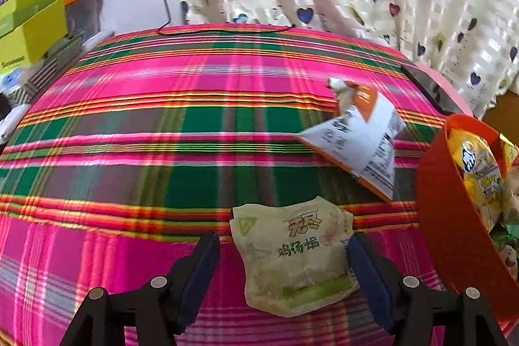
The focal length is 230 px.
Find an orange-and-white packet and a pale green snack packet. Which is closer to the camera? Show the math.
Orange-and-white packet: at (357, 140), depth ≈ 15.5 cm
Pale green snack packet: at (292, 248), depth ≈ 11.4 cm
Depths: 11.4 < 15.5
Closer: pale green snack packet
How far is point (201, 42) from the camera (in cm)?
33.2
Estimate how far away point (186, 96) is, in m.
0.22
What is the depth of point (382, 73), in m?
0.35
